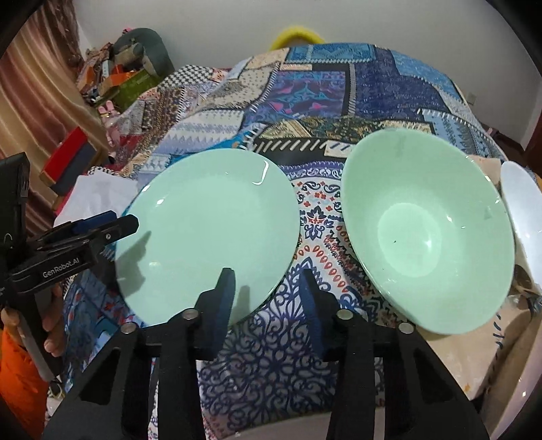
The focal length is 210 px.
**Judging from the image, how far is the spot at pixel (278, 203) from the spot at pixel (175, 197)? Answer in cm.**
~11.6 centimetres

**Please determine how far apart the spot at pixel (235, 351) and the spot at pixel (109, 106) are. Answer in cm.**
~101.3 centimetres

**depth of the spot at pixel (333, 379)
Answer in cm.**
~9.2 centimetres

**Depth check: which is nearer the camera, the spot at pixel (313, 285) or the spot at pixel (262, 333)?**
The spot at pixel (313, 285)

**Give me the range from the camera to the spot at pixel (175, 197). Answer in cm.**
~21.1 centimetres

